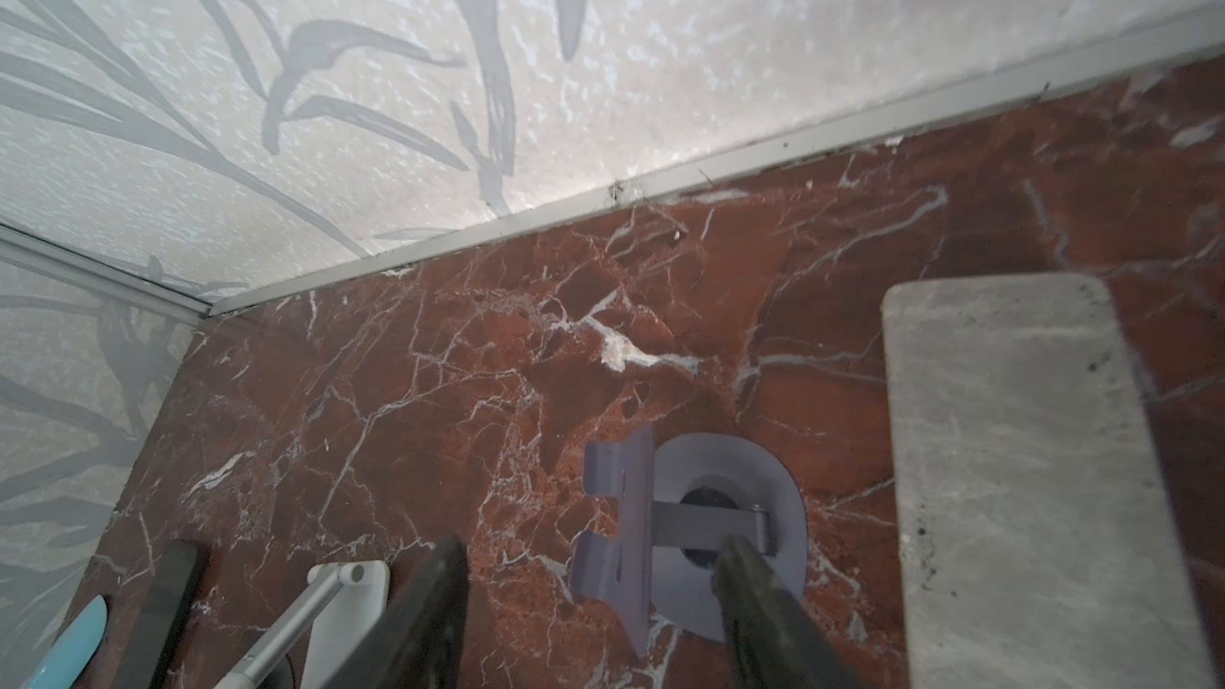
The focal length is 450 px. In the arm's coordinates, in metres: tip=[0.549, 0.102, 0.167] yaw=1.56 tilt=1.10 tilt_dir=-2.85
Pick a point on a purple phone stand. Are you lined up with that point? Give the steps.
Purple phone stand: pixel (718, 482)
Going straight down, the gripper lands at: (754, 579)
Gap right in the image ~ -0.009 m
Gap up in the image ~ 0.037 m
Image right, in the arm's axes = (cos(yaw), sin(yaw)) = (cos(1.56), sin(1.56)) = (0.011, 1.000)
Image up, in the arm's axes = (-sin(yaw), cos(yaw)) = (-1.000, 0.011)
Move = gap right * image right + gap up * image up = -0.009 * (0.011, 1.000) + 0.037 * (-1.000, 0.011) = (-0.037, -0.009) m
Goal = tip + move = (0.549, 0.102) + (-0.037, -0.009) = (0.512, 0.093) m
Distance to move = sqrt((-0.037)**2 + (-0.009)**2) = 0.038 m
Lined up (within 0.02 m)? 0.038 >= 0.02, so no
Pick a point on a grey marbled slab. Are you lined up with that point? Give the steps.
Grey marbled slab: pixel (1020, 469)
Going straight down, the gripper lands at: (754, 579)
Gap right in the image ~ 0.098 m
Gap up in the image ~ 0.027 m
Image right, in the arm's axes = (cos(yaw), sin(yaw)) = (cos(1.56), sin(1.56)) = (0.011, 1.000)
Image up, in the arm's axes = (-sin(yaw), cos(yaw)) = (-1.000, 0.011)
Move = gap right * image right + gap up * image up = 0.098 * (0.011, 1.000) + 0.027 * (-1.000, 0.011) = (-0.026, 0.098) m
Goal = tip + move = (0.549, 0.102) + (-0.026, 0.098) = (0.523, 0.200) m
Distance to move = sqrt((-0.026)**2 + 0.098**2) = 0.101 m
Lined up (within 0.02 m)? 0.101 >= 0.02, so no
